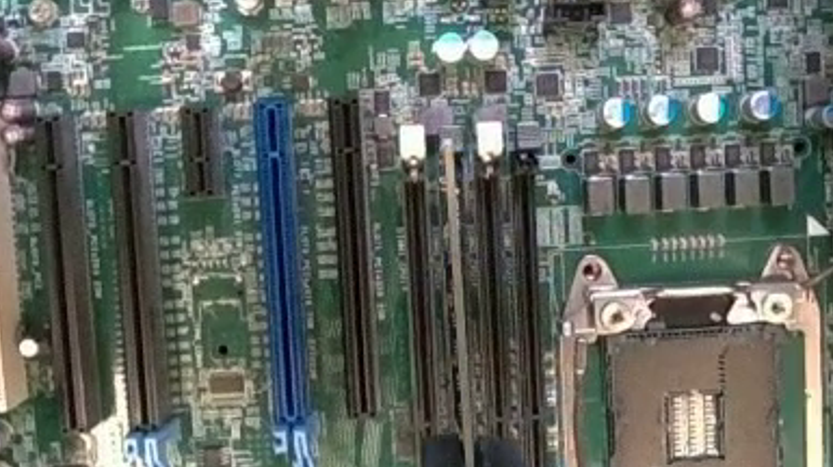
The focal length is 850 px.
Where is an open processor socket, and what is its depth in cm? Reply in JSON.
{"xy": [695, 422], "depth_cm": 24.8}
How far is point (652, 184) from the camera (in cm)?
24.4
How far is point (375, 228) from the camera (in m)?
0.246
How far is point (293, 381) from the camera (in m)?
0.237
